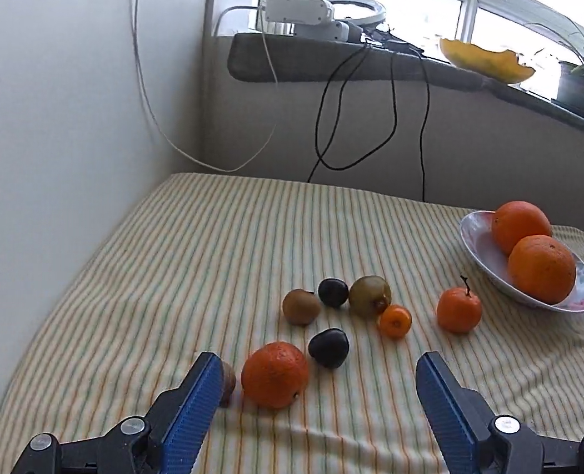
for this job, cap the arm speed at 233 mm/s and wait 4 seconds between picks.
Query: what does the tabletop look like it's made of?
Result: it looks like wood, or a wood-look laminate.
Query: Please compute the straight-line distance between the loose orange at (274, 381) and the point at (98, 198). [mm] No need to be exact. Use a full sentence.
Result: Taking depth into account, the loose orange at (274, 381) and the point at (98, 198) are 249 mm apart.
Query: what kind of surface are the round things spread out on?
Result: they're on a light table with a wavy grain pattern.
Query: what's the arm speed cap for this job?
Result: 233 mm/s
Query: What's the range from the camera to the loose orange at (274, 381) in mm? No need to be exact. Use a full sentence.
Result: The distance between the lens and the loose orange at (274, 381) is 170 mm.
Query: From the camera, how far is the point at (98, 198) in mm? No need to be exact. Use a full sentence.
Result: From the lens, the point at (98, 198) is about 295 mm away.
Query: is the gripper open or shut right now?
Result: it's open
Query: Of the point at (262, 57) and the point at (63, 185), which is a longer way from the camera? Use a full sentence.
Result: Comparing the point at (262, 57) with the point at (63, 185), the object at greater depth is the point at (262, 57).
